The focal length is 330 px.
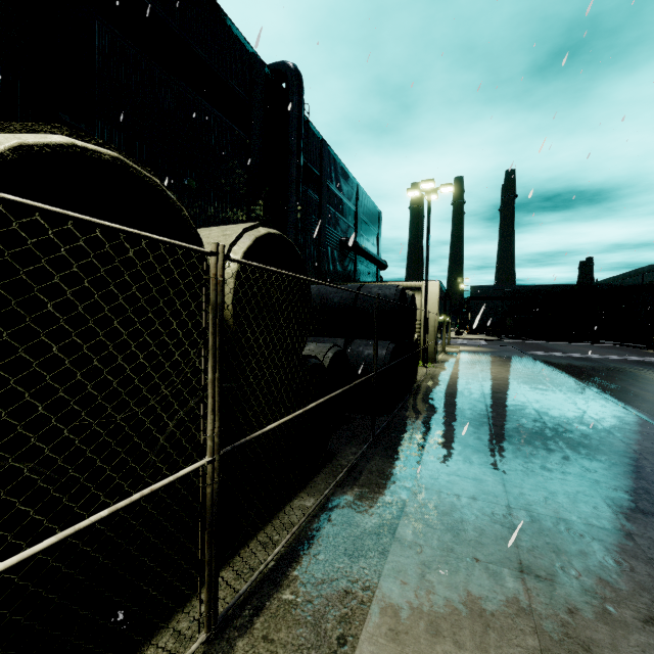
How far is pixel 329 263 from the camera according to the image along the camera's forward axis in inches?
987

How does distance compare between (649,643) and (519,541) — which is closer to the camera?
(649,643)

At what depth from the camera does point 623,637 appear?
2547 millimetres

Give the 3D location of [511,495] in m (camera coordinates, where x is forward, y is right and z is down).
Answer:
(4.61, 2.60, 2.37)

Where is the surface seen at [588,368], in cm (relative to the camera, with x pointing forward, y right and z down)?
(2067, 1651, 262)

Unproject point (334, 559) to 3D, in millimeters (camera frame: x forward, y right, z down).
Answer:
(3502, 82, 2490)

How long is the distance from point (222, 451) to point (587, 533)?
4.27 meters

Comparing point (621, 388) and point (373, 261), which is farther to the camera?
point (373, 261)

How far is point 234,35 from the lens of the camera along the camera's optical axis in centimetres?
1445

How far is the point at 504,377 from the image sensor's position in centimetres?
1466

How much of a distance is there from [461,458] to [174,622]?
15.7 feet

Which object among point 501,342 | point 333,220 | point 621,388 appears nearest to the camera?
point 621,388

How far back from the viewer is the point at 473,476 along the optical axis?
5.14 m

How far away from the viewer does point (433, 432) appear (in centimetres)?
712

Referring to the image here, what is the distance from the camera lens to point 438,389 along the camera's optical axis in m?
12.9

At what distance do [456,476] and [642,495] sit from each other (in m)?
2.55

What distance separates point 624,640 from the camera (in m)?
2.52

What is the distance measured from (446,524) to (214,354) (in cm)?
343

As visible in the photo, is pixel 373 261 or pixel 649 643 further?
pixel 373 261

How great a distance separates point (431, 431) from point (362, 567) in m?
4.24

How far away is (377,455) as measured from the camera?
245 inches

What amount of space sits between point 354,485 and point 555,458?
3822 millimetres

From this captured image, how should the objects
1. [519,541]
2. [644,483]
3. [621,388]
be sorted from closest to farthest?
[519,541] → [644,483] → [621,388]
